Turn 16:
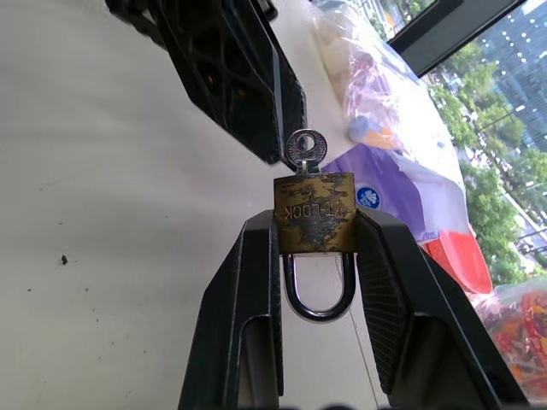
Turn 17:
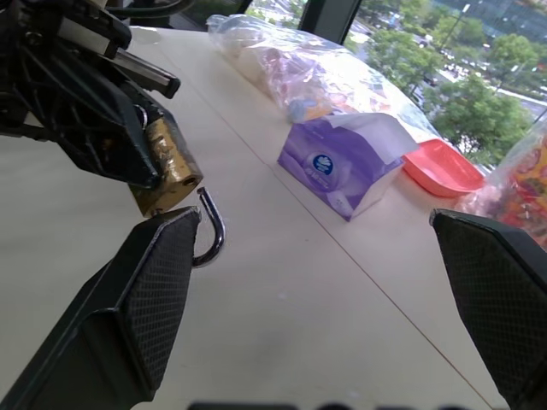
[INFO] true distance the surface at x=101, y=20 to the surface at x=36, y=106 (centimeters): 4.3
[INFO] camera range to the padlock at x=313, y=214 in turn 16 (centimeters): 9.4
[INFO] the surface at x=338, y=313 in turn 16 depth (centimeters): 9.6
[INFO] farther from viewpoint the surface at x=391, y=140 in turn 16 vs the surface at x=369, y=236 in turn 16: surface at x=391, y=140 in turn 16
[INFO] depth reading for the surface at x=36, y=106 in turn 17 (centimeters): 10.6
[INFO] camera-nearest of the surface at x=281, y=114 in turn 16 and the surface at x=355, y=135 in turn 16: surface at x=281, y=114 in turn 16
